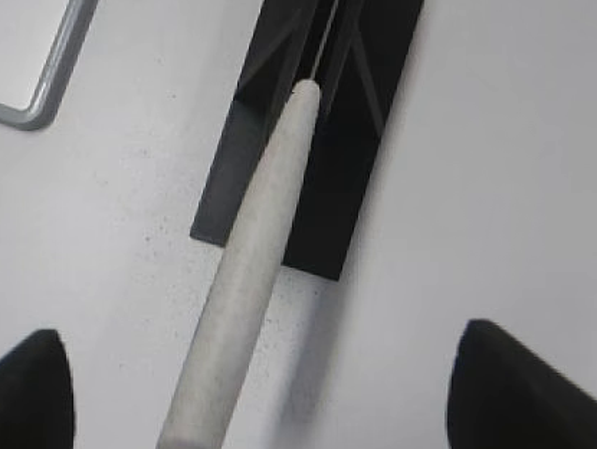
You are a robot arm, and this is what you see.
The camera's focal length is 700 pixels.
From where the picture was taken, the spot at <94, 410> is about 13.7 inches away.
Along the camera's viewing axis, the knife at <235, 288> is 8.2 inches out.
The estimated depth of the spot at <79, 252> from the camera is 14.0 inches.
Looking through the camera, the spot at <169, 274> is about 14.0 inches away.
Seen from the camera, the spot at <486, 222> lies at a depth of 14.2 inches.
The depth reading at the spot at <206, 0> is 14.5 inches.
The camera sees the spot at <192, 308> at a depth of 13.9 inches.
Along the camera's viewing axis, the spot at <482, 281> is 14.1 inches out.
